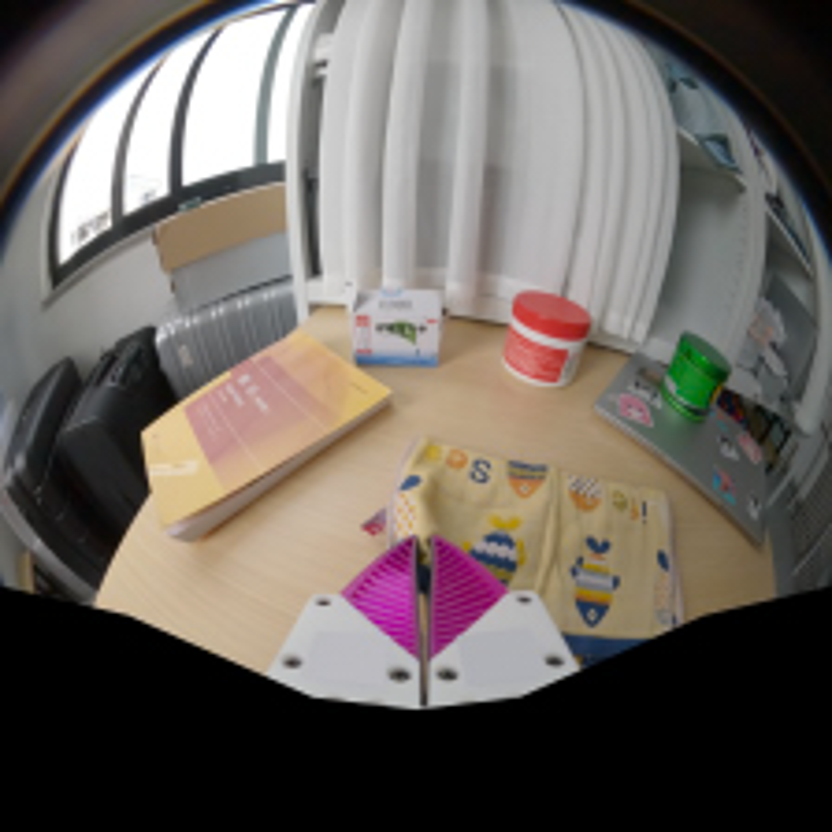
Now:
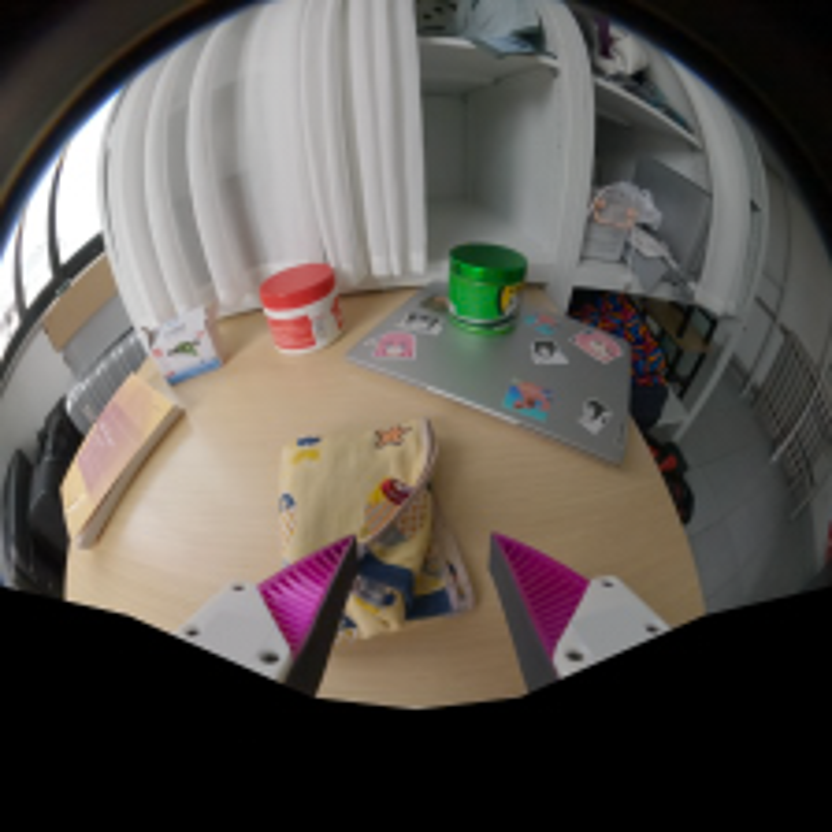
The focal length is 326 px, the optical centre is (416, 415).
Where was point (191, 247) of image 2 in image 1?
[422, 219]
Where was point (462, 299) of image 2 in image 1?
[684, 382]
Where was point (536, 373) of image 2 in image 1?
[725, 463]
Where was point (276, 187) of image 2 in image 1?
[538, 202]
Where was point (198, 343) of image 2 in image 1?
[423, 330]
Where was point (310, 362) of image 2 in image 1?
[542, 396]
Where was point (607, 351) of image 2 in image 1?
[755, 454]
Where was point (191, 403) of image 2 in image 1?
[399, 396]
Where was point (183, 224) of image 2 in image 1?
[421, 190]
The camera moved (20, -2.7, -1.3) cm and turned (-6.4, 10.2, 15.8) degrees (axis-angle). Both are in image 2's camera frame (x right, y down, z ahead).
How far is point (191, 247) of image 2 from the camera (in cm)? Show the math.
Match in image 1: (422, 219)
Lens distortion: too large to triangulate
Depth by eye ≈ 33.4 cm
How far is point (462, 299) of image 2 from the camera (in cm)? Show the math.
Match in image 1: (684, 382)
Lens distortion: too large to triangulate
Depth by eye ≈ 35.1 cm
